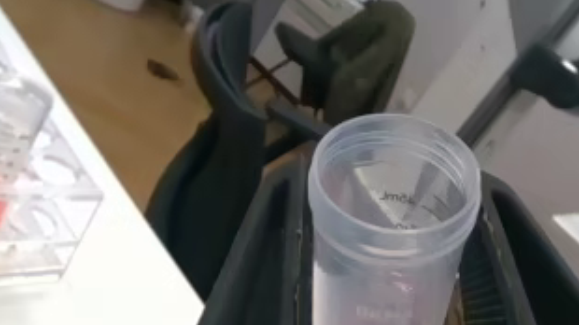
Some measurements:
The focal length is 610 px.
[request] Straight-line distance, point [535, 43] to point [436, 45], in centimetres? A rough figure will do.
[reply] roughly 161cm
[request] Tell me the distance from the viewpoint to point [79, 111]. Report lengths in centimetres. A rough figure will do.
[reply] roughly 205cm
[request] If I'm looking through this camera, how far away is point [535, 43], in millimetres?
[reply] roughly 1746mm
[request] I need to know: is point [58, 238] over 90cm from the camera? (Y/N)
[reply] N
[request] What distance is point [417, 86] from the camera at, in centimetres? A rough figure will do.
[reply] roughly 340cm
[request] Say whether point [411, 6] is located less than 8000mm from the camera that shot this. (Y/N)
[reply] Y
